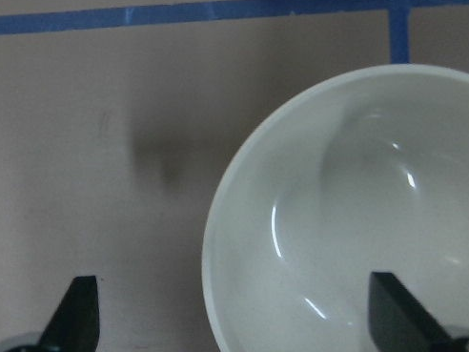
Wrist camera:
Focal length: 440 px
Distance of the bowl @ (370, 175) from the lens? Round it.
=> ~0.23 m.
how much do we shift the wrist sideways to center the fingers on the bowl @ (370, 175)
Round it.
=> Right by 0.08 m.
how much up/down does the arm need to go, in the end effector's frame, to face the bowl @ (370, 175) straight on
Round it.
=> Up by 0.02 m.
